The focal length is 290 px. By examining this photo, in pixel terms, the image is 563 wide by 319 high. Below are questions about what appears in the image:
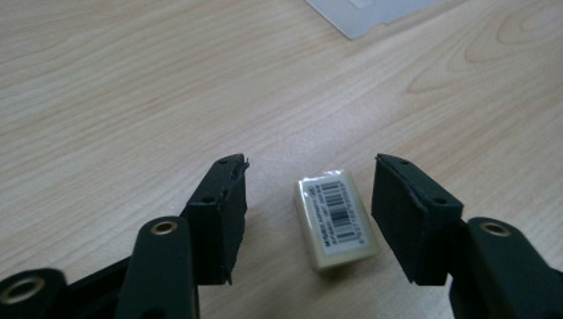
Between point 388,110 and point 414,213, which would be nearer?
point 414,213

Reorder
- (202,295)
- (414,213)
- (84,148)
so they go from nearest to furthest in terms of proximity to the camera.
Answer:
1. (414,213)
2. (202,295)
3. (84,148)

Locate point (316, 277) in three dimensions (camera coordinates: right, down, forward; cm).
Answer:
(1.3, 4.3, 10.5)

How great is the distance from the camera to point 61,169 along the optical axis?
12.3cm

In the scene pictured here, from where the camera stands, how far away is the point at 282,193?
0.12 meters

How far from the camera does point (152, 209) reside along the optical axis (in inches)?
4.57

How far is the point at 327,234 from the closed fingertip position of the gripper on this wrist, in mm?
23

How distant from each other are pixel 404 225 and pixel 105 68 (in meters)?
0.16

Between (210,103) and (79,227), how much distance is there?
0.252 ft

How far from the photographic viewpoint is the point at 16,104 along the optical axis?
13.9 centimetres

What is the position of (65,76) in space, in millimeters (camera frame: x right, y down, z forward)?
(-112, -43, 149)

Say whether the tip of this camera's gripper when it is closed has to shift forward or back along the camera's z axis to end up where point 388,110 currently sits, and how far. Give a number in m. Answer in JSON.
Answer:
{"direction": "forward", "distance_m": 0.030}

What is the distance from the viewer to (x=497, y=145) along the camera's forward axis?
13.6 cm

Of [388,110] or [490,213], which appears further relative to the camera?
[388,110]

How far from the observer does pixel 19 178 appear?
0.397 ft

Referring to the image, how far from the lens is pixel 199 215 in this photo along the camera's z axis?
0.07 meters

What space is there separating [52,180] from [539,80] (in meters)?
0.25

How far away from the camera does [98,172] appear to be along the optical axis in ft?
0.41

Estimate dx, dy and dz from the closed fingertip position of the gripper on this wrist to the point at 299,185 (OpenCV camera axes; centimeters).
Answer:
(-0.3, 0.2, -0.2)

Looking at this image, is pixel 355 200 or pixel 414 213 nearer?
pixel 414 213

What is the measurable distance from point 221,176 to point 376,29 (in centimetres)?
14.5

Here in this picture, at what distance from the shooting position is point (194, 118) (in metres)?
0.14

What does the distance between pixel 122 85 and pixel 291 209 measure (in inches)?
4.22

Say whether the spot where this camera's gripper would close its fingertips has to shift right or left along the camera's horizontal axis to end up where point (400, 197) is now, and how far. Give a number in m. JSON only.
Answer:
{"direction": "right", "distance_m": 0.023}

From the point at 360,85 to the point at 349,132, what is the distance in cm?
3.1

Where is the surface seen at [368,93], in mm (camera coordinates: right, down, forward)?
(45, -34, 149)

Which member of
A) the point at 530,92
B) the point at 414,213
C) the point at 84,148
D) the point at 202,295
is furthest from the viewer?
the point at 530,92
